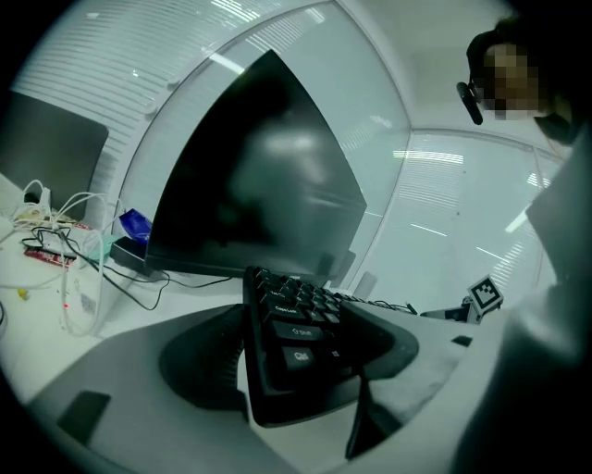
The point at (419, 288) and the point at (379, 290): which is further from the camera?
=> The point at (379, 290)
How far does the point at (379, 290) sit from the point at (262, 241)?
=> 93.7cm
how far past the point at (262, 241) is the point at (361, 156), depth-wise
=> 37.3cm
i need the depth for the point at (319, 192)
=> 30.8cm
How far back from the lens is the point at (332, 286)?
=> 76.5cm
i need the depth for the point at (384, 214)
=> 95.4cm
